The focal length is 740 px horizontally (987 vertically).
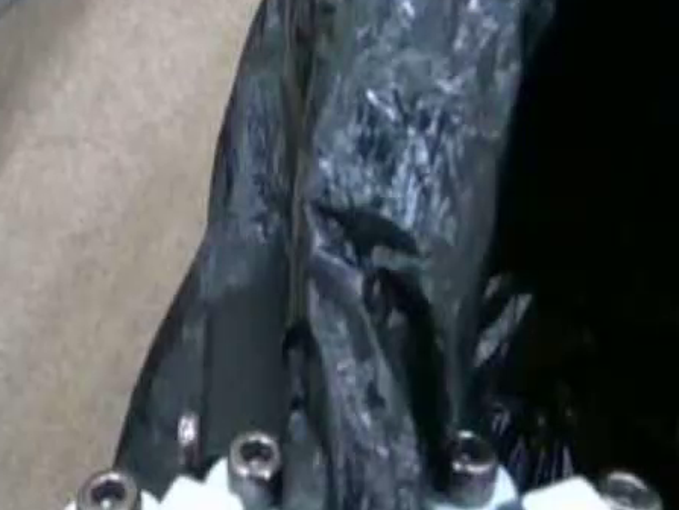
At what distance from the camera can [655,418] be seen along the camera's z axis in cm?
24.8

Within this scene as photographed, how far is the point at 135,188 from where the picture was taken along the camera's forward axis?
1.700 ft

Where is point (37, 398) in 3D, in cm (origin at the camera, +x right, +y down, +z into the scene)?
(-18.6, 6.6, 43.6)

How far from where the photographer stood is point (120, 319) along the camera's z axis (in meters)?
0.470

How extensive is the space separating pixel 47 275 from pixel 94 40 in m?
0.173

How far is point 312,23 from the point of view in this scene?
0.378 ft

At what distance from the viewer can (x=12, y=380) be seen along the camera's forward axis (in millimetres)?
439

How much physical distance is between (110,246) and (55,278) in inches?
1.59

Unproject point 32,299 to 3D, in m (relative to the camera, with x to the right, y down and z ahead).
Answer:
(-0.201, 0.022, 0.466)

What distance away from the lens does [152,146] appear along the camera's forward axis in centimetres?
53.9

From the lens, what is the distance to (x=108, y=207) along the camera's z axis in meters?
0.508

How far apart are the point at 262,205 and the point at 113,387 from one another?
1.160 ft

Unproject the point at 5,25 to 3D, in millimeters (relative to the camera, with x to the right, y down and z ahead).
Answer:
(-267, -139, 567)

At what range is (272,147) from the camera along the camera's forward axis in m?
0.129

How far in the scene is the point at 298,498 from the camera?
0.092 meters
